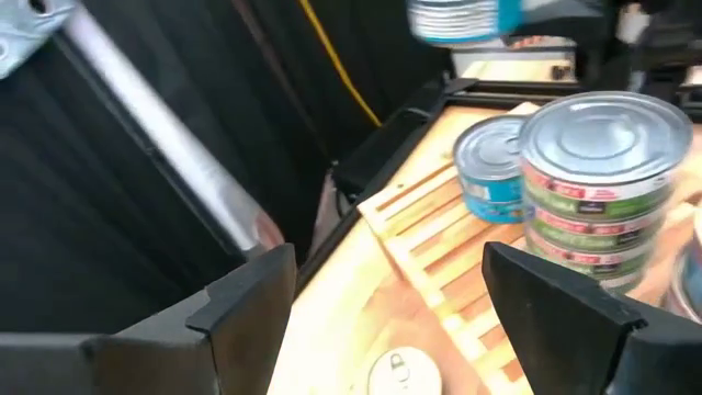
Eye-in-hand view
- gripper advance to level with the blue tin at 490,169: 7 inches
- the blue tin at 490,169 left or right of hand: right
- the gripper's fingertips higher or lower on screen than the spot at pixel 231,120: lower
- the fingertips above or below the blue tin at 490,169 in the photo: below
